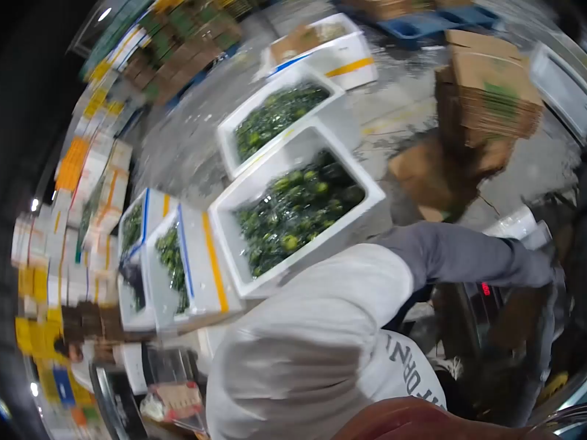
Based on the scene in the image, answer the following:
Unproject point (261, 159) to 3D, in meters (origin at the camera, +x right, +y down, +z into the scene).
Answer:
(-0.106, -0.200, 0.728)

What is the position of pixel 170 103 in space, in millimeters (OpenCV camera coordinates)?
(-1432, -1355, 2071)

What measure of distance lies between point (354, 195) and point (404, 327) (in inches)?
15.99

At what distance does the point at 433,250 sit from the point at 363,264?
11.2 centimetres

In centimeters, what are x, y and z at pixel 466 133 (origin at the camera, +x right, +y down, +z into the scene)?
(49.1, -25.2, 46.9)

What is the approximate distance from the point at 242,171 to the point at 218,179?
59.7 cm

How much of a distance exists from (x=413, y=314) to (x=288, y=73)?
1.07 metres

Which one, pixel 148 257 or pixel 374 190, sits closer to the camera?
pixel 374 190

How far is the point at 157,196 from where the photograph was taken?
1674 millimetres

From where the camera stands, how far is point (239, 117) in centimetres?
87.4

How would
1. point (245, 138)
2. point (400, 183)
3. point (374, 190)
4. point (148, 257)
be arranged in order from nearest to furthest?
1. point (374, 190)
2. point (400, 183)
3. point (245, 138)
4. point (148, 257)

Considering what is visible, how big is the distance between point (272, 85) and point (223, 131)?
11.48 inches

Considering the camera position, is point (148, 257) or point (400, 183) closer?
point (400, 183)

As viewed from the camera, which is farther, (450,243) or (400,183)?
(400,183)

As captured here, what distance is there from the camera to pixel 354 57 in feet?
2.51

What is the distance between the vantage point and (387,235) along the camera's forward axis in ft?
0.84

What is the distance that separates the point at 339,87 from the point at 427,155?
0.38m

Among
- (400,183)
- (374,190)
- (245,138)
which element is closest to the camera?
(374,190)

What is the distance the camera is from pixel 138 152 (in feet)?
7.52

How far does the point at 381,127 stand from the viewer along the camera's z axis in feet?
2.69

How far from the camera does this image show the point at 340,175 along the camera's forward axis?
71.0cm

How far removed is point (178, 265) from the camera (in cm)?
101.6

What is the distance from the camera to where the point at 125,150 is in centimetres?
194.6
